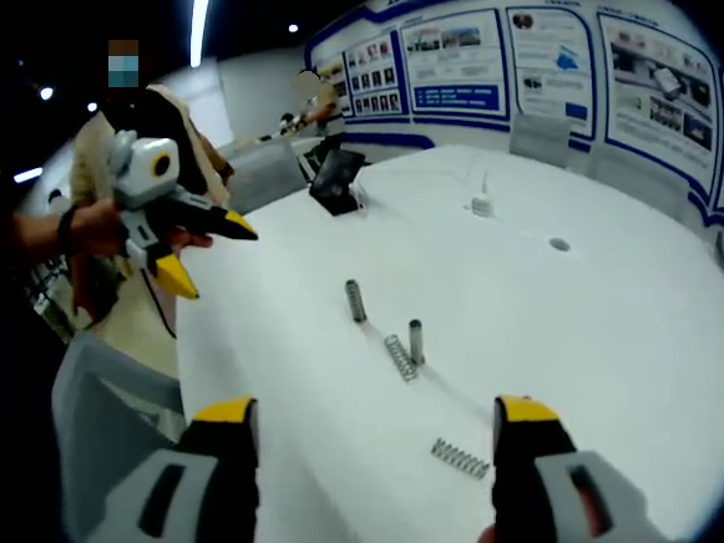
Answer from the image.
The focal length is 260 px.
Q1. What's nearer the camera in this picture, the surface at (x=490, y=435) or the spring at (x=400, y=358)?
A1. the surface at (x=490, y=435)

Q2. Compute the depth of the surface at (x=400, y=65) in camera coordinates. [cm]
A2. about 217.1 centimetres

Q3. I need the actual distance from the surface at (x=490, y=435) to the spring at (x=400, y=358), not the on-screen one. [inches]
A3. about 4.7 inches

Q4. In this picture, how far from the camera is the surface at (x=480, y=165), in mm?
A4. about 754 millimetres

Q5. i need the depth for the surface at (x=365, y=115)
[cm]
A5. about 308.9 centimetres

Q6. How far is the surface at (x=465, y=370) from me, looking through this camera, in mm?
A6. about 230 millimetres

